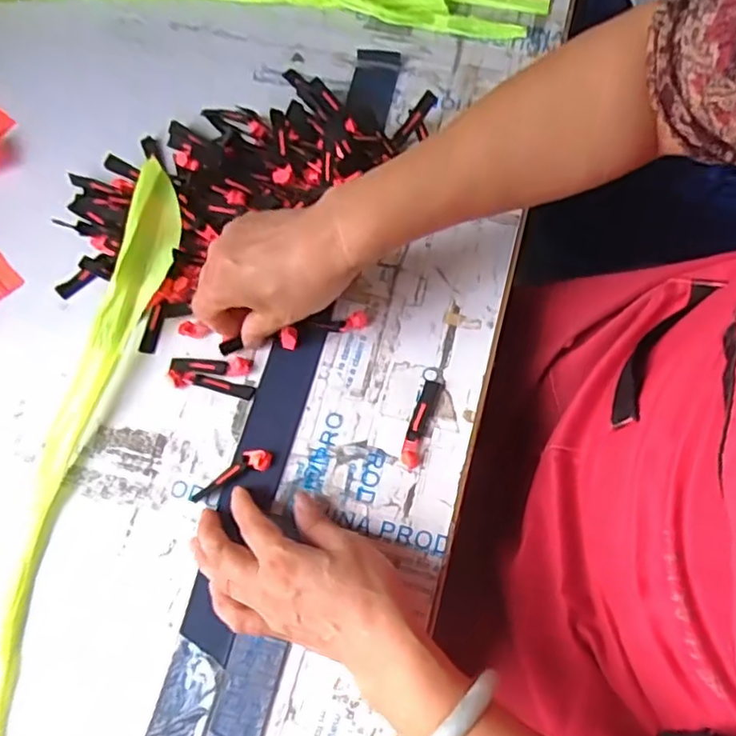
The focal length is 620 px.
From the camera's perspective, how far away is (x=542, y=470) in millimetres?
454

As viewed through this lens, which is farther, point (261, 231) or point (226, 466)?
point (226, 466)

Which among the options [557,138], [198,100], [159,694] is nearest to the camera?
[557,138]

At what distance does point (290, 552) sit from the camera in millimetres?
370

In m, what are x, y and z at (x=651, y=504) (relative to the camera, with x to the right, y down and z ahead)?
(0.167, 0.080, 0.344)

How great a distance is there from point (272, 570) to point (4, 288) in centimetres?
33.2

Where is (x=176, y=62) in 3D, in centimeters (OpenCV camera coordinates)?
(-16.6, -26.6, 58.5)

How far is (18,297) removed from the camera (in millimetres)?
518

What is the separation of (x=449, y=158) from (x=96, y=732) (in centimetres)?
42.9

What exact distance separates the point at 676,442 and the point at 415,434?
175 mm

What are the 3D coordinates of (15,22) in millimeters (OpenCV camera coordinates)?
(-310, -304, 606)

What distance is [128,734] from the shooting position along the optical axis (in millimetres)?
399

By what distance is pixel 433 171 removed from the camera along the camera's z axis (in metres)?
0.37

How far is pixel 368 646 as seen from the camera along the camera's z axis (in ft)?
1.12

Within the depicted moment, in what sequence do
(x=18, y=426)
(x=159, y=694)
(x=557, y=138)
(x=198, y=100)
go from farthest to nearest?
(x=198, y=100) > (x=18, y=426) > (x=159, y=694) > (x=557, y=138)

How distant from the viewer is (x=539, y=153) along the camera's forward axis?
0.36m

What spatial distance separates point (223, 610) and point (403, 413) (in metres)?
0.18

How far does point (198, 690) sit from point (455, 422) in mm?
252

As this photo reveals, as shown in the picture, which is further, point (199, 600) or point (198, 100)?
point (198, 100)

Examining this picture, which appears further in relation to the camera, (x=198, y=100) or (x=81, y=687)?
(x=198, y=100)

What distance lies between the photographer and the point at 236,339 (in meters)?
0.47

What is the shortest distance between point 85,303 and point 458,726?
0.41 m

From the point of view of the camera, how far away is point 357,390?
18.24 inches
